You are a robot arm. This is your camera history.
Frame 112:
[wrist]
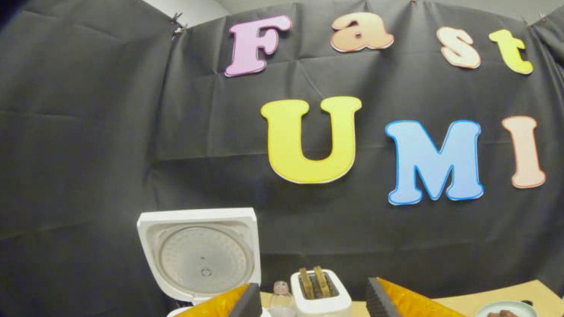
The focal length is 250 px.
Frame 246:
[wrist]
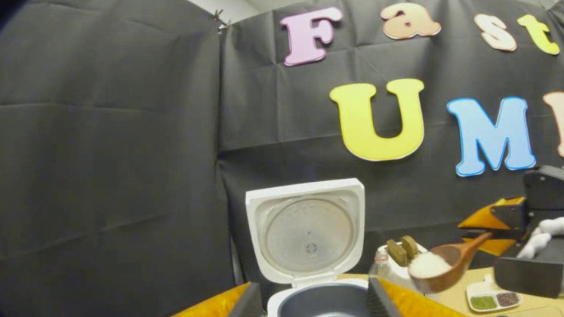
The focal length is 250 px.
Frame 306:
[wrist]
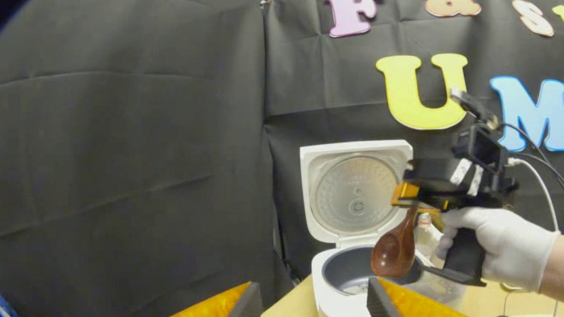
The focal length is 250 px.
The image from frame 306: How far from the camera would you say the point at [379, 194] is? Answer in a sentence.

Measured from the camera, the point at [379, 194] is 53.4 centimeters away.

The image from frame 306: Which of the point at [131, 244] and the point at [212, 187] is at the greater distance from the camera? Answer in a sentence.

Of the point at [131, 244] and the point at [212, 187], the more remote from the camera is the point at [212, 187].

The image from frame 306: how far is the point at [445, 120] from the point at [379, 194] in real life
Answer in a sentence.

The real-world distance between the point at [379, 194] and the point at [445, 120] is approximately 47.3 centimeters.

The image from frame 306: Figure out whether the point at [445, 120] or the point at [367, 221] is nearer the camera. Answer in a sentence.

Of the point at [367, 221] and the point at [445, 120], nearest the camera position is the point at [367, 221].

